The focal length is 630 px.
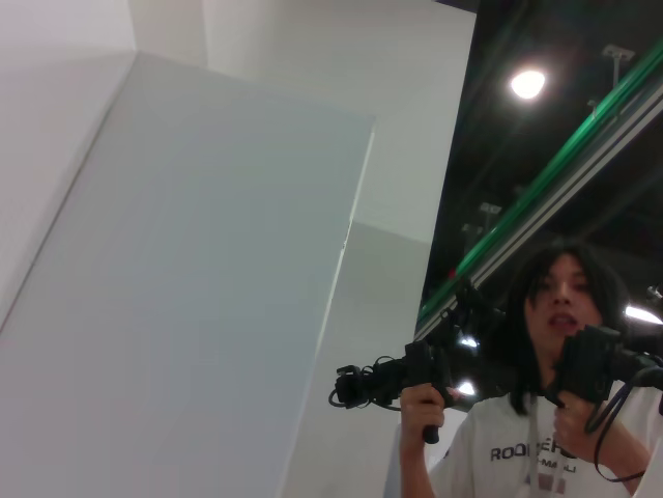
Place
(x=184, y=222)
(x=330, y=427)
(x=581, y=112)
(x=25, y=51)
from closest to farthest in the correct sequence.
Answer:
(x=25, y=51) → (x=184, y=222) → (x=330, y=427) → (x=581, y=112)

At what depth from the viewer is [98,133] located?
0.825m

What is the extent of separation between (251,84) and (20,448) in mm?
539

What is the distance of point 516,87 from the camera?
3.306 m

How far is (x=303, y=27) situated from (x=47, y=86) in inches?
51.55

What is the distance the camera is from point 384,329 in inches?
62.68

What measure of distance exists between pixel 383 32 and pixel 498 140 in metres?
2.004

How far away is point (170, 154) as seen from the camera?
32.75 inches

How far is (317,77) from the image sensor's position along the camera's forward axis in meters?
1.833

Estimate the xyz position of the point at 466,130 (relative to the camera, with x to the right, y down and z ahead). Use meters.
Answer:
(0.853, -0.726, 3.802)

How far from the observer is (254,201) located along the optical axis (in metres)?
0.824

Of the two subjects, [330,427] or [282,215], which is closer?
[282,215]

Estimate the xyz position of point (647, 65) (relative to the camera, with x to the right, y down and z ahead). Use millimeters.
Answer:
(1299, -744, 2559)

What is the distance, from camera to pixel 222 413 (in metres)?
0.730

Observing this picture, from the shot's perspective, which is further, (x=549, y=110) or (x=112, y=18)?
(x=549, y=110)

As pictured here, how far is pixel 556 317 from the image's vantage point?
101.7 centimetres

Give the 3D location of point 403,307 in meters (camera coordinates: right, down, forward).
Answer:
(0.203, 0.145, 1.620)

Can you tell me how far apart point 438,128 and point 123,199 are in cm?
122.6

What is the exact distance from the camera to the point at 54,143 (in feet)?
2.439

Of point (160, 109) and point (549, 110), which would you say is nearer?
point (160, 109)

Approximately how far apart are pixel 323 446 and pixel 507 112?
8.704 feet

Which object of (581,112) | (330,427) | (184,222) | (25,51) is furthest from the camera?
(581,112)

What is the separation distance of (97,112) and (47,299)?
251mm
